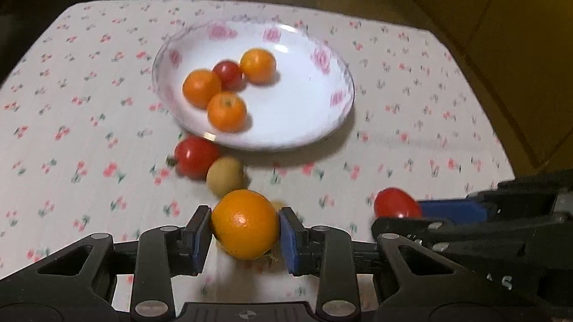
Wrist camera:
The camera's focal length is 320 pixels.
How wide must the gripper open to fit around the orange @ <244, 219>?
a. 1.1 centimeters b. 1.8 centimeters c. 2.9 centimeters
c
I need to know which of the tan round fruit @ <225, 176> and the orange @ <244, 219> is farther from the camera.
a. the orange b. the tan round fruit
b
Work out which of the white flowered plate @ <308, 101> and the cherry-print cloth @ <62, 160> is closer to the camera.
a. the cherry-print cloth b. the white flowered plate
a
how far the tan round fruit @ <225, 176> from the white flowered plate @ <308, 101>
a. 8.9 centimeters b. 12.7 centimeters
b
